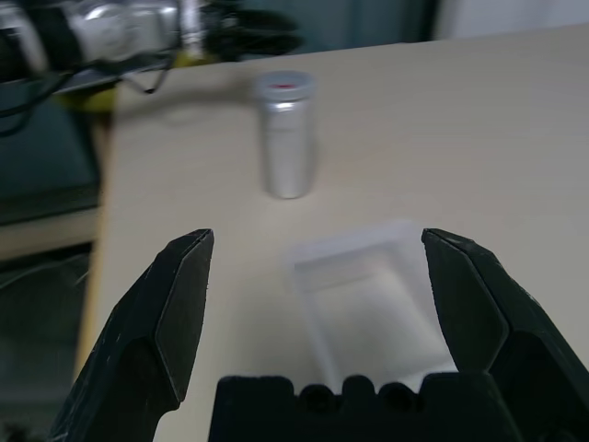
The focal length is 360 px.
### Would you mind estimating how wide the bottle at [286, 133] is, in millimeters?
52 millimeters

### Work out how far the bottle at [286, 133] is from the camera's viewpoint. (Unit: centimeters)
33.2 centimeters

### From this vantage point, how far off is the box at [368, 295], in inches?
10.4 inches

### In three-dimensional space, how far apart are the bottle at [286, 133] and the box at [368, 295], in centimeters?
16.1 centimeters

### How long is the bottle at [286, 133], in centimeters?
12.0 centimeters

